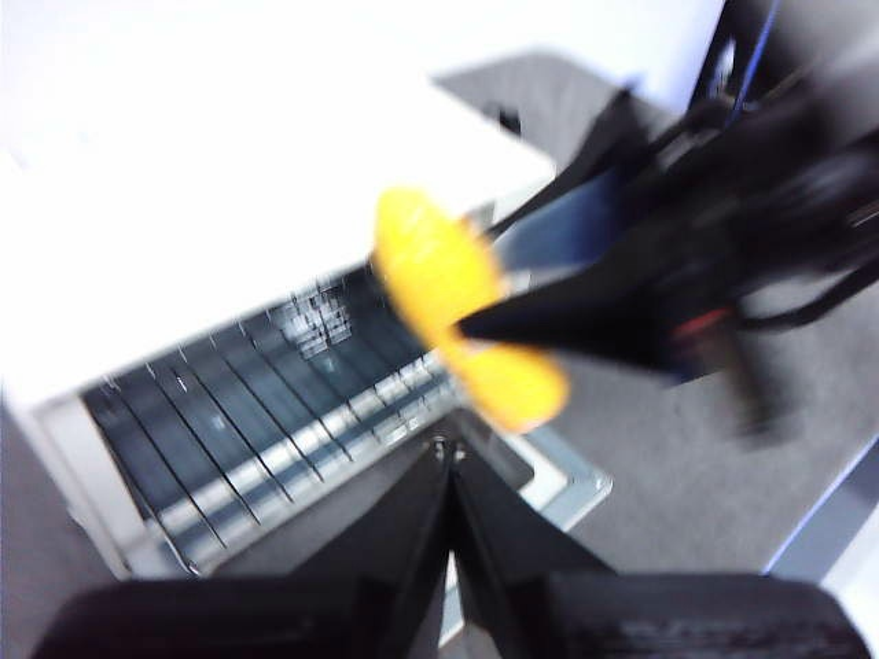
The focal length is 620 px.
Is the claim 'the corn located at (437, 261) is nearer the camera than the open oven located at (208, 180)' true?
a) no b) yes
b)
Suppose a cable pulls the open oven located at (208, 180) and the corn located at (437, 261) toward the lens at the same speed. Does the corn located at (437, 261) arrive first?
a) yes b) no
a)
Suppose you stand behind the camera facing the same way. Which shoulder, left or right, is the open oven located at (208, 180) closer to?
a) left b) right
a)
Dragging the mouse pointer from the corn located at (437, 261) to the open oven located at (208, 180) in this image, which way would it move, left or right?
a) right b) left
b)
